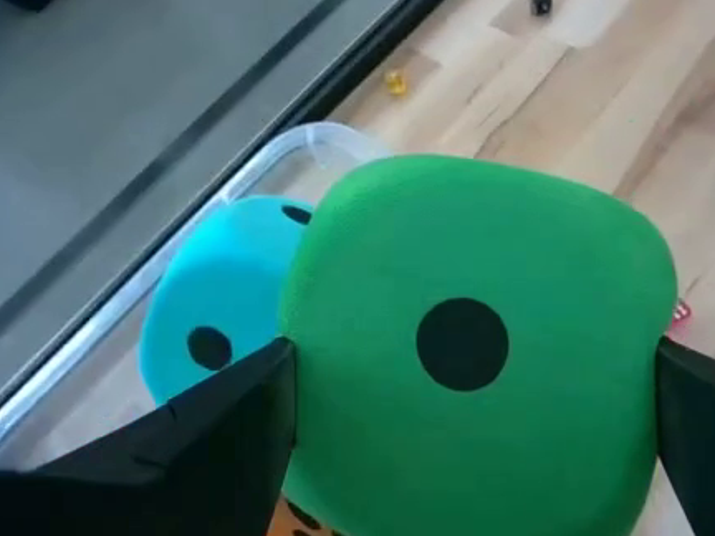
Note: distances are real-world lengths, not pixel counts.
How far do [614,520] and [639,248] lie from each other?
5.0 cm

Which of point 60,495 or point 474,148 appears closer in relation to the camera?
point 60,495

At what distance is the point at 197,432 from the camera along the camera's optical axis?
0.070 metres

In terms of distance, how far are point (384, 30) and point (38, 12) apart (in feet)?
8.189

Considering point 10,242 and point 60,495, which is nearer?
point 60,495

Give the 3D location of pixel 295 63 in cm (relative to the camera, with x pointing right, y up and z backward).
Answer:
(-19.8, 67.2, -179.1)

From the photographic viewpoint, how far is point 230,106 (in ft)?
5.892

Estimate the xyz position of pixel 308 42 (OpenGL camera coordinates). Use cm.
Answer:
(-15.8, 75.6, -181.5)

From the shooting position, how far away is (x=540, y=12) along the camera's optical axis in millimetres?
427

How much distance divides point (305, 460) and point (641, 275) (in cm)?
7.1

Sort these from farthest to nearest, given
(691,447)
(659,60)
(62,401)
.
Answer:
1. (62,401)
2. (659,60)
3. (691,447)

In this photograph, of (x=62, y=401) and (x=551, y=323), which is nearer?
(x=551, y=323)

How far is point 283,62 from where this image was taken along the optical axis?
180.8cm

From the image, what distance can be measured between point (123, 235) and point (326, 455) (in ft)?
5.721

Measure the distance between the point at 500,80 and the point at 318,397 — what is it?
0.378 metres

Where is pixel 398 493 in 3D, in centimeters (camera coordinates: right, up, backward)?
(0.8, -4.2, -9.9)

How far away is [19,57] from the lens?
89.97 inches

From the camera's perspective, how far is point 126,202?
1756 mm

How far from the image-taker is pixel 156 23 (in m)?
2.118

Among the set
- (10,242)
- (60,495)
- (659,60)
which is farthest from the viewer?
(10,242)

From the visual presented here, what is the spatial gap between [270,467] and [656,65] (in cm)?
41.5

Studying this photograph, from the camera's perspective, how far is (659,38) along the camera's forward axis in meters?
0.383

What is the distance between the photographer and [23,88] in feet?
7.154
